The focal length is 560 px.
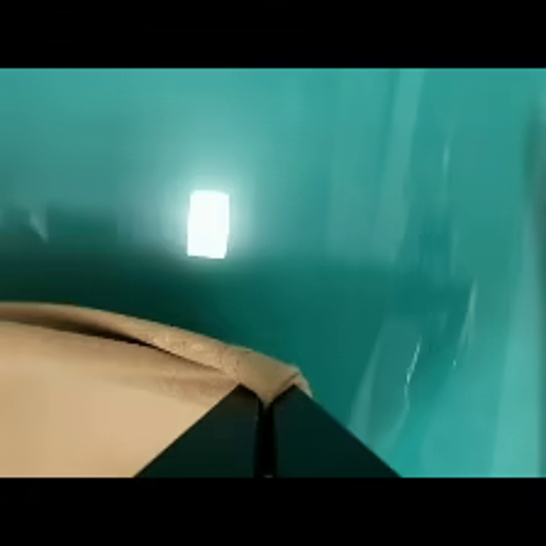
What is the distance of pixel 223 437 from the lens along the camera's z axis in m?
0.121

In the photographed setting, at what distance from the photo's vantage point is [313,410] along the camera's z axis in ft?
0.449

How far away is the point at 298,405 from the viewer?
5.53 inches

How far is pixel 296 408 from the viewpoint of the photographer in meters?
0.138

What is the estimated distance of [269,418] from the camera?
0.451 ft

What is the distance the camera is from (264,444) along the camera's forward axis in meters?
0.132

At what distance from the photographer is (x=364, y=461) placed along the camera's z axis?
0.365ft
